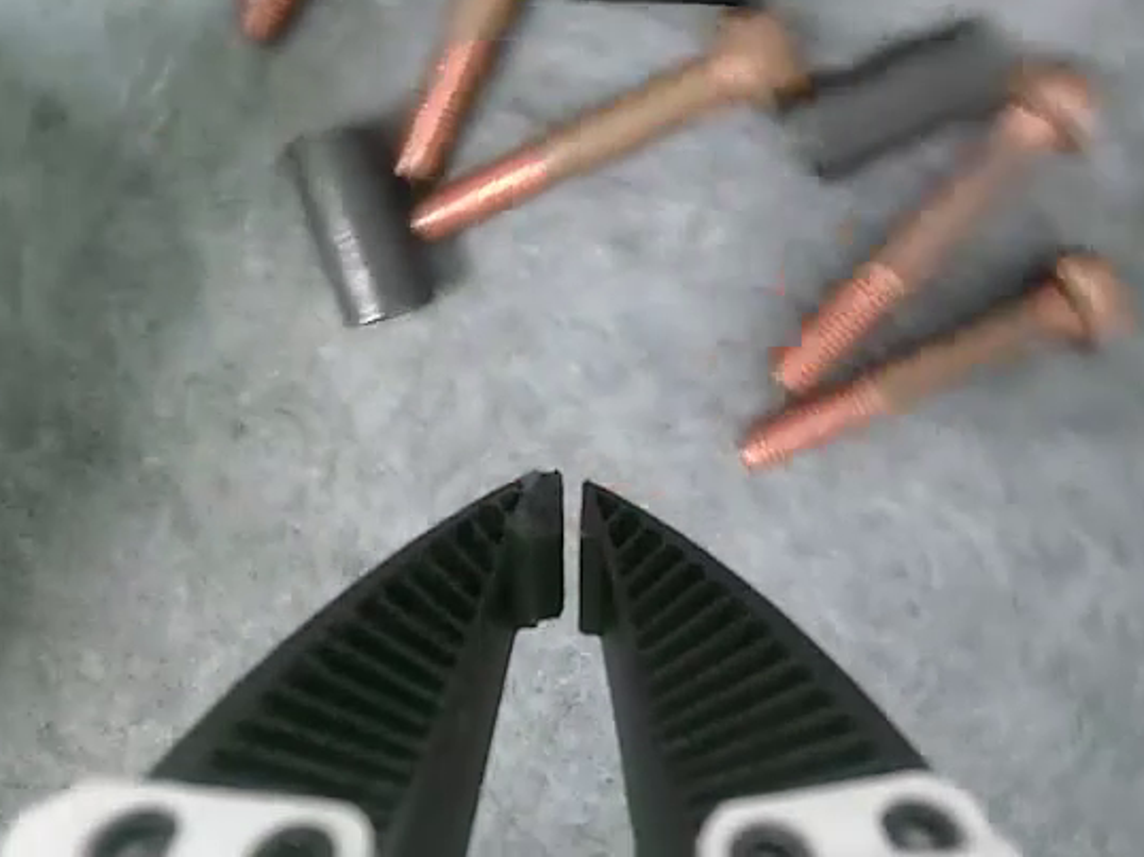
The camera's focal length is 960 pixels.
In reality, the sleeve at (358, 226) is 1.8 cm wide.
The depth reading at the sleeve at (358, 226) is 17.1 cm.
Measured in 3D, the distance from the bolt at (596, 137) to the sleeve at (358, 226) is 4.6 cm.
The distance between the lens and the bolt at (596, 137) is 17.3 cm.
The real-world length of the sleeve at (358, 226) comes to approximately 3.4 cm.
